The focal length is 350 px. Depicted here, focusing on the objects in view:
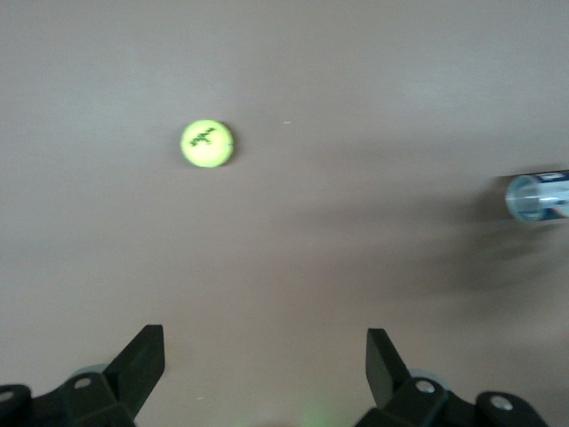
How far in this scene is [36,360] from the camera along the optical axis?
2.022 feet

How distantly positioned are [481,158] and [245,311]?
1.563ft

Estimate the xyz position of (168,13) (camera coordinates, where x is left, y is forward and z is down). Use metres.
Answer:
(0.170, 0.488, -0.291)

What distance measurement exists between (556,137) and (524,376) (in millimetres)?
464

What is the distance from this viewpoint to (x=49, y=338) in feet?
1.991

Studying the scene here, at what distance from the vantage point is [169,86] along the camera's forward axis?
0.512 metres

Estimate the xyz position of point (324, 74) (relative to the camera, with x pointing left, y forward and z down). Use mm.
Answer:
(-56, 519, -216)

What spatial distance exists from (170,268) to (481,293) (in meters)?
0.558

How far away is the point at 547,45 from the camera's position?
0.524 m

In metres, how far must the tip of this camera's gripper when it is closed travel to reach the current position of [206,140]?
0.370

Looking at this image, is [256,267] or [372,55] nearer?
[372,55]

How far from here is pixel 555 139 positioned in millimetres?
562

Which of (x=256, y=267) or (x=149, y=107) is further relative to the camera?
(x=256, y=267)

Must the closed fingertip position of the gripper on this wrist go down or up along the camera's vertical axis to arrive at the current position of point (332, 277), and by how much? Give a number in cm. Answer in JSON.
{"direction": "down", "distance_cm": 4.2}

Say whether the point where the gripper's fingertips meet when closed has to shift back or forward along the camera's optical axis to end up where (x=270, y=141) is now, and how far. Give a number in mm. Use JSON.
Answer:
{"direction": "forward", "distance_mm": 376}

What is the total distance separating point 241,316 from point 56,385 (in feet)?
1.217

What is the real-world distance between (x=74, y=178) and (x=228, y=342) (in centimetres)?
38.0

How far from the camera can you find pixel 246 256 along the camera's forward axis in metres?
0.586

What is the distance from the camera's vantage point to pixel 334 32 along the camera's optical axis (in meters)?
0.505

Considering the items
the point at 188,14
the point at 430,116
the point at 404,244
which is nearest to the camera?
the point at 188,14

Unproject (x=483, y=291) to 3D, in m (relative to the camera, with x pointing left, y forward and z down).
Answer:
(-0.359, 0.626, 0.135)

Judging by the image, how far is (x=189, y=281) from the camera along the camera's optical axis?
0.593 meters

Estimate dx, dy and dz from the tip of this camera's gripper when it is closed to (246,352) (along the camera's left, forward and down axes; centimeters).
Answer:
(6.5, 46.9, 18.7)

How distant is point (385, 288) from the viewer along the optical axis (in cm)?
61.4

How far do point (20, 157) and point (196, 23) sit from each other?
0.338 meters

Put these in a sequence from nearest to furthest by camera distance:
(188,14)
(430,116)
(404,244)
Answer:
(188,14), (430,116), (404,244)
